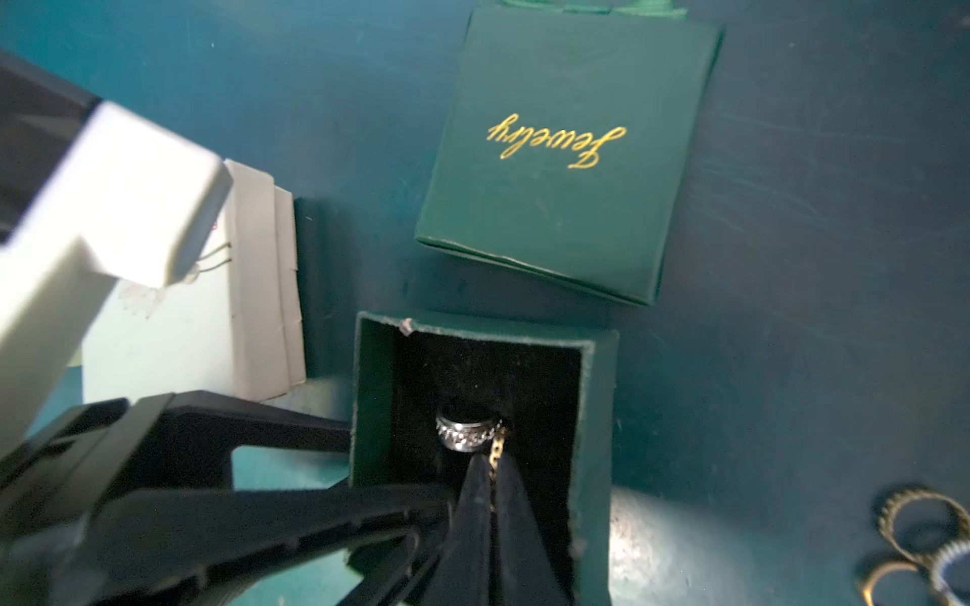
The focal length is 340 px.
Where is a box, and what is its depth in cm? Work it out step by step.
Location: (550, 198)
Edges: (451, 110), (683, 167)
Size in pixels = sqrt((683 - 451)^2 + (167 - 110)^2) = 239 px
Real size: about 8.2 cm
Distance from the camera = focal length * real size / size in pixels = 340 * 8.2 / 239 = 11.7 cm
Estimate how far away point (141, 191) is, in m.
0.066
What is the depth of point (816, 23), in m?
0.113
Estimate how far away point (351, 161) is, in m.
0.161
